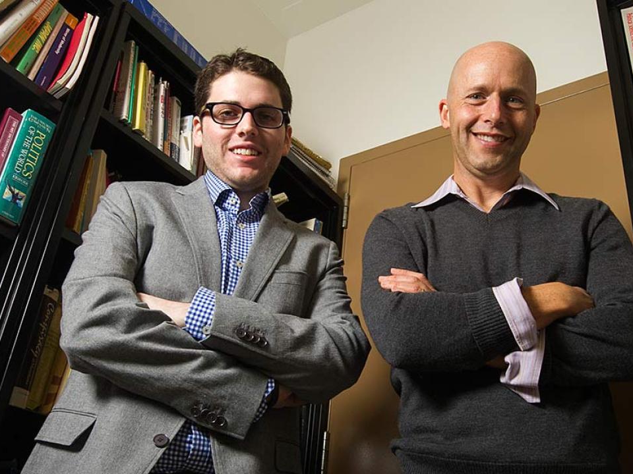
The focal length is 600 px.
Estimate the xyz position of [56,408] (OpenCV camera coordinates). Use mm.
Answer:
(-489, 324, 1166)

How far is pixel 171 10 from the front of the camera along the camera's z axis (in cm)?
251

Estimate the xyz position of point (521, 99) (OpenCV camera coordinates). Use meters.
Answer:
(0.49, -0.33, 1.40)

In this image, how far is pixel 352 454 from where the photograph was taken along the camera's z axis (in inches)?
80.8

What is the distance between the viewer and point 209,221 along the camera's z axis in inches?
54.8

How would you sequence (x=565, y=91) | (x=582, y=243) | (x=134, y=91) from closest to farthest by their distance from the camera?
(x=582, y=243)
(x=134, y=91)
(x=565, y=91)

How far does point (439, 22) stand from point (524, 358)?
1.99m

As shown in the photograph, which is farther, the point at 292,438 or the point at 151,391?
the point at 292,438

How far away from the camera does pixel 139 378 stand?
3.52 ft

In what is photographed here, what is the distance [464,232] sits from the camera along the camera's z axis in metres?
1.33

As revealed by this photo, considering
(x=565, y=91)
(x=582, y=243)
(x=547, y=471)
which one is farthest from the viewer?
(x=565, y=91)

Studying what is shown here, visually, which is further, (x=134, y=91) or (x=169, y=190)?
(x=134, y=91)

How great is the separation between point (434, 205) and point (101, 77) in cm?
93

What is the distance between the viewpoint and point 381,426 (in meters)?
2.01

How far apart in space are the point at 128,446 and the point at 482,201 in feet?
3.02

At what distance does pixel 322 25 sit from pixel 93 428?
8.44 feet

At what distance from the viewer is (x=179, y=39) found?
2.05 m

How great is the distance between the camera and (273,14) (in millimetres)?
3149

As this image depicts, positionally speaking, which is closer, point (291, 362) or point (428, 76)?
point (291, 362)

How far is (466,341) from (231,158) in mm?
751

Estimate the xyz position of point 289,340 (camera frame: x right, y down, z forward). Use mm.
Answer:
(-51, 199, 1168)

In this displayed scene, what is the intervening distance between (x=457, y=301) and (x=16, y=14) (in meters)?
1.19

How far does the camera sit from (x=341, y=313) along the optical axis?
138 cm
